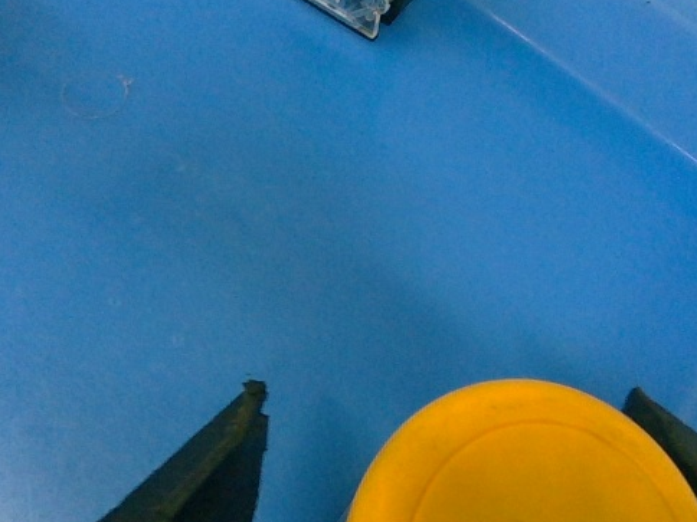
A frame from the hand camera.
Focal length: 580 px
Q1. How far away does the yellow cap at (539, 499) sit from the point where this was shot? Answer in centimetres. Return JSON.
A1. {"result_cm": 6.6}

Q2. Please estimate how far the yellow cap at (539, 499) lies from the spot at pixel (640, 325). Answer in centimetres. Return JSON.
A2. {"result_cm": 10.2}

Q3. Verify: the spot at pixel (468, 179) has smaller depth from the camera than the spot at pixel (595, 386). Return JSON.
A3. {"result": false}

Q4. Looking at this photo, what's the depth of the spot at pixel (123, 268)? Answer in centimetres. Return JSON.
A4. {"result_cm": 14.0}

Q5. What depth would a depth sensor at the camera report for the spot at pixel (493, 79)? Answer in centimetres. Return JSON.
A5. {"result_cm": 17.9}

Q6. What's the distance to the spot at pixel (258, 250) from the camera position? Answer in centimetres. Return JSON.
A6. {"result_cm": 14.6}

Q7. What's the depth to the spot at pixel (640, 325)? Answer in centimetres. Return JSON.
A7. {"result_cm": 15.0}

